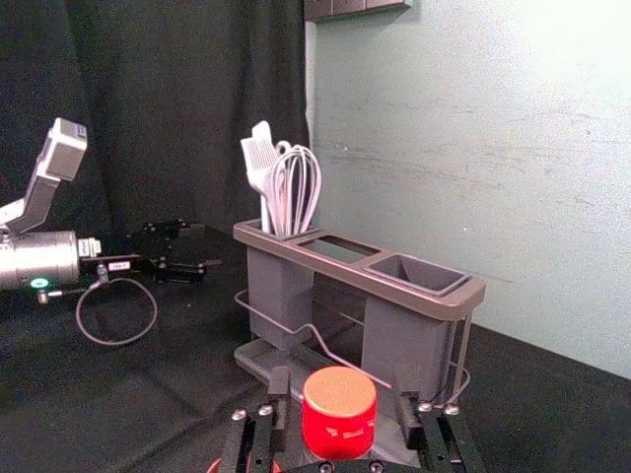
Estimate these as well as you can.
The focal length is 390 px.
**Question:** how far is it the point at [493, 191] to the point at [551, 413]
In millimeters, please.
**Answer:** Somewhere around 477 millimeters.

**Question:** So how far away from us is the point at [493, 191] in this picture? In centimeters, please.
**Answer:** 75.7 centimeters from the camera.

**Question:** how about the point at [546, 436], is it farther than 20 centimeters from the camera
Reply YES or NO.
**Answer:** YES

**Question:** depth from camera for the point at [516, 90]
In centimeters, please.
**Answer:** Close to 68.9 centimeters.

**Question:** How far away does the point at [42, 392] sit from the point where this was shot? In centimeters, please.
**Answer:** Around 38.9 centimeters.

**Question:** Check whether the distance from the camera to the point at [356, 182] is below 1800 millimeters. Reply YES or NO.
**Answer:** YES

